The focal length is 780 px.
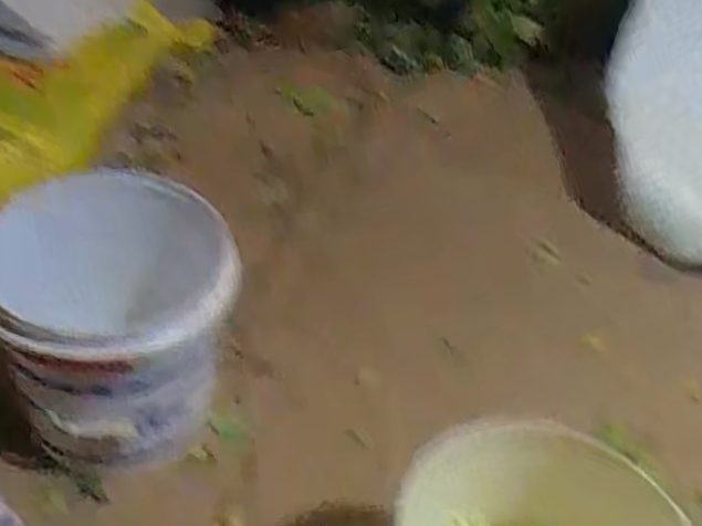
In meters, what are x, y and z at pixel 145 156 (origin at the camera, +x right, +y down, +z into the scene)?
(-0.385, -0.200, 1.446)

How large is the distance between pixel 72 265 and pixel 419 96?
93.4cm

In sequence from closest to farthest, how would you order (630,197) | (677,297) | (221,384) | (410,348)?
(221,384) → (677,297) → (630,197) → (410,348)

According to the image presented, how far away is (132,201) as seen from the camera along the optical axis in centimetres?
85.0

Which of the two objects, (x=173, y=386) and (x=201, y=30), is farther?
(x=201, y=30)

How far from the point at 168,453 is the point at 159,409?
0.226 ft

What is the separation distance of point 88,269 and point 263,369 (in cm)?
27.7

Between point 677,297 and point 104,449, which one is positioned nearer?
point 104,449

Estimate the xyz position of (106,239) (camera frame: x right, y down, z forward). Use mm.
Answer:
(-272, -26, 856)

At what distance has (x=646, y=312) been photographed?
4.066 ft

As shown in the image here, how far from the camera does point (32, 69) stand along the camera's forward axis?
91.2 cm

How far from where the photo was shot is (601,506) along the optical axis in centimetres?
89.7

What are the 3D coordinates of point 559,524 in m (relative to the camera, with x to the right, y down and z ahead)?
(0.244, 0.306, 0.924)

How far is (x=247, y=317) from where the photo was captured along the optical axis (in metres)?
1.247

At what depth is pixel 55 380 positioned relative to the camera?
748 millimetres

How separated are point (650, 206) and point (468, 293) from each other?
0.363 meters

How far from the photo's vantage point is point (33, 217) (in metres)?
0.843

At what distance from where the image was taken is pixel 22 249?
0.852m

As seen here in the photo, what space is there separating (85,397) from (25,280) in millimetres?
178

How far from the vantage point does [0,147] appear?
0.840 m

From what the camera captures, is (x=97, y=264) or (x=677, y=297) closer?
(x=97, y=264)

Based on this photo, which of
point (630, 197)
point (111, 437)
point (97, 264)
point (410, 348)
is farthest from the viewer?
point (410, 348)

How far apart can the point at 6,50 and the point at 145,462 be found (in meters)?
0.512
